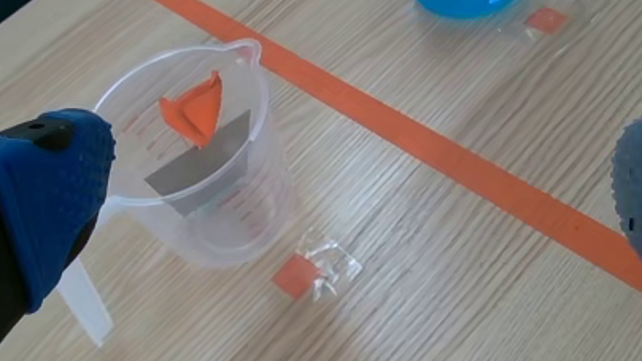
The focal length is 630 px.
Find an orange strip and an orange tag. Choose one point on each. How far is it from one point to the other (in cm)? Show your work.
Orange strip: pixel (555, 218), depth ≈ 29.9 cm
Orange tag: pixel (191, 115), depth ≈ 30.4 cm
Offset in the image plane ≈ 18.2 cm
Depth offset = 30.4 − 29.9 = 0.5 cm
Straight-line distance = √(offset in the image plane² + depth offset²) = √(18.2² + 0.5²) = 18.2 cm
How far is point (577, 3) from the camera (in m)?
0.381
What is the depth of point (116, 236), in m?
0.365
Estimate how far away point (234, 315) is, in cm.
31.4
